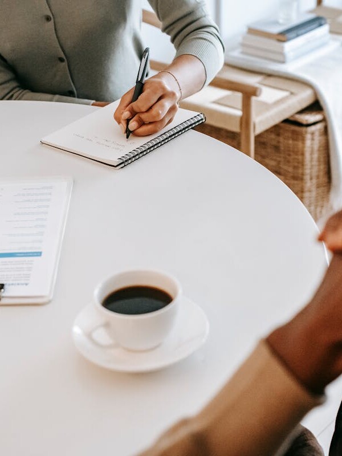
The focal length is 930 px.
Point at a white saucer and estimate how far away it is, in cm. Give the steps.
Position in the image: (151, 358)
Opposite edges: (79, 350), (208, 333)
Size in the image = √((208 - 79)² + (350 - 333)²) = 130 px
Actual size ≈ 12.7 cm
Depth = focal length · actual size / size in the image = 930 · 12.7 / 130 = 90.9 cm
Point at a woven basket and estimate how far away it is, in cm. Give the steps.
Position in the image: (292, 154)
Opposite edges: (202, 123), (330, 180)
Size in the image = √((330 - 202)² + (180 - 123)²) = 140 px
Actual size ≈ 29.6 cm
Depth = focal length · actual size / size in the image = 930 · 29.6 / 140 = 196.6 cm
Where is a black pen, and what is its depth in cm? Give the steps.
Position in the image: (139, 84)
Opposite edges: (126, 138), (149, 47)
Size in the image = √((149 - 126)² + (138 - 47)²) = 94 px
Actual size ≈ 13.0 cm
Depth = focal length · actual size / size in the image = 930 · 13.0 / 94 = 128.6 cm
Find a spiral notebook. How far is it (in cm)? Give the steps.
Position in the image: (112, 138)
Opposite edges: (43, 143), (204, 121)
Size in the image = √((204 - 43)² + (143 - 121)²) = 162 px
Actual size ≈ 22.0 cm
Depth = focal length · actual size / size in the image = 930 · 22.0 / 162 = 126.3 cm
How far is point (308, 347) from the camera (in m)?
0.722
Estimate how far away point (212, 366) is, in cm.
91.2
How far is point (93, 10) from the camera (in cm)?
150.3
